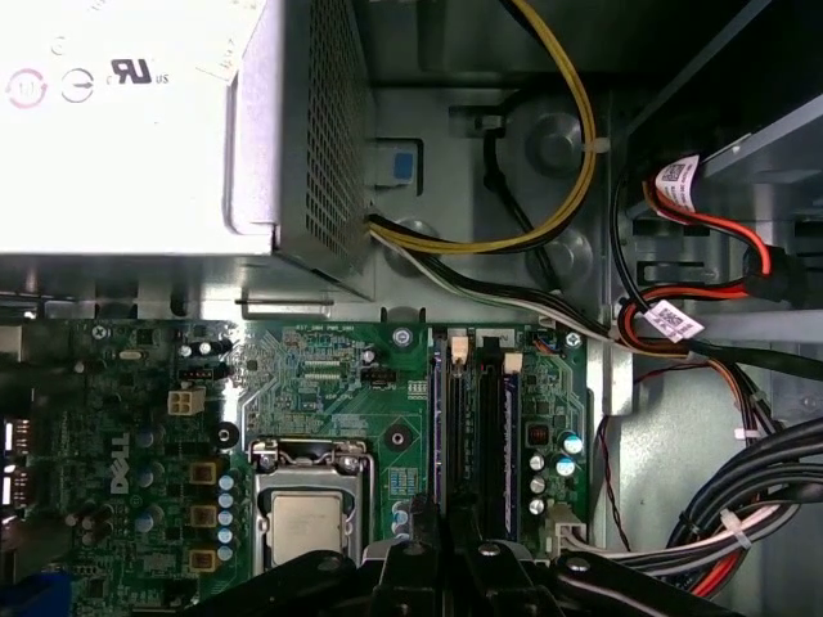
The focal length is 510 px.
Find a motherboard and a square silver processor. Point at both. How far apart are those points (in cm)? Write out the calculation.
Motherboard: pixel (193, 455), depth ≈ 21.9 cm
Square silver processor: pixel (306, 519), depth ≈ 21.2 cm
Offset across the image ≈ 5.6 cm
Depth offset = 21.9 − 21.2 = 0.7 cm
Total distance = √(offset across the image² + depth offset²) = √(5.6² + 0.7²) = 5.6 cm
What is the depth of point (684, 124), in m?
0.17
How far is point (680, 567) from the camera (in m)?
0.16
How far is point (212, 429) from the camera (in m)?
0.22
